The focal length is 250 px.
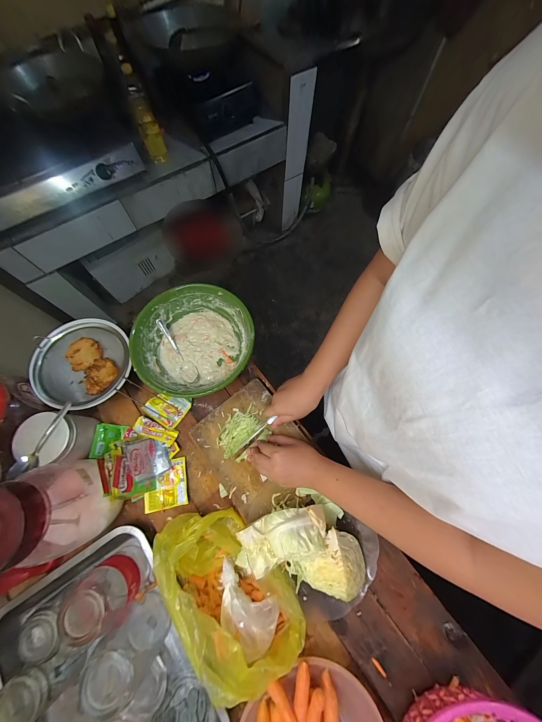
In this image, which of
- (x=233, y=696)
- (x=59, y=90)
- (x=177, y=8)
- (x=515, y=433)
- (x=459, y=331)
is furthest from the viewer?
(x=177, y=8)

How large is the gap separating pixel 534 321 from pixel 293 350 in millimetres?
1188

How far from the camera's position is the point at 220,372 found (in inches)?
21.52

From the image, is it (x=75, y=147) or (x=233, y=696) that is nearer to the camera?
(x=233, y=696)

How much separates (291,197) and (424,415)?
1.611 m

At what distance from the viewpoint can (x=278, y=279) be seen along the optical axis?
4.967ft

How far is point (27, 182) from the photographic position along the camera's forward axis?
810mm

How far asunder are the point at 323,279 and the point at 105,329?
1.285 meters

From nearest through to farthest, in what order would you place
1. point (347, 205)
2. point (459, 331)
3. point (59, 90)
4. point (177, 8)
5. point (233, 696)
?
point (459, 331), point (233, 696), point (59, 90), point (177, 8), point (347, 205)

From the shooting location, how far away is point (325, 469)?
393mm

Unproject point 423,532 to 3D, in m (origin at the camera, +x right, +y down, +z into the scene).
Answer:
(0.166, 0.187, 0.271)

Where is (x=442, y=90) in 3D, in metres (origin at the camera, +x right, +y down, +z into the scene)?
(0.884, -1.398, 1.285)

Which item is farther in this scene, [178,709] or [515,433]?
[178,709]

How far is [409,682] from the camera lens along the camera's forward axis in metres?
0.391

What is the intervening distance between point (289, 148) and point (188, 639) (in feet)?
5.530

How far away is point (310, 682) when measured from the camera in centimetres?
36.4

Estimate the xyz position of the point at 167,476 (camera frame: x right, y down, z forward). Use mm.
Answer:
(-200, 223, 482)

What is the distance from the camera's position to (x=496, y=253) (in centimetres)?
16.3

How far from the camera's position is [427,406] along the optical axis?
209 millimetres

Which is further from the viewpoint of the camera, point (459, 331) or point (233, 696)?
point (233, 696)

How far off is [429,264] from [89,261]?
1385mm

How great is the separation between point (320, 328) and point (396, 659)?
1.194 meters

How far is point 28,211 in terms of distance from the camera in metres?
0.827
